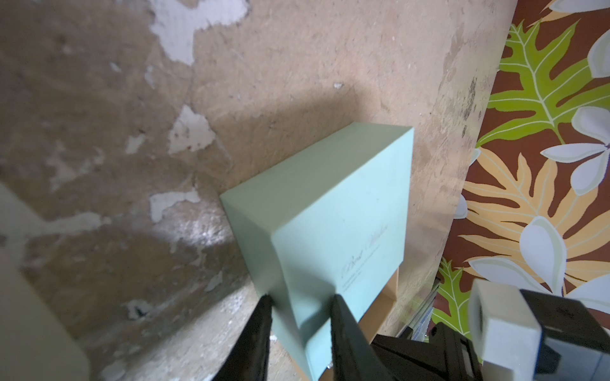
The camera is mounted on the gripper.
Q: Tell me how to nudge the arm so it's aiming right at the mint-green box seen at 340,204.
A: 1.4 centimeters to the right, then 4.7 centimeters up
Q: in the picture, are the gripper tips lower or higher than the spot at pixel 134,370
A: higher
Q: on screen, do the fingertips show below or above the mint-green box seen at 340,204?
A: below
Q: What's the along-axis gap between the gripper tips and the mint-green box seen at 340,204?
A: 0.6 centimeters
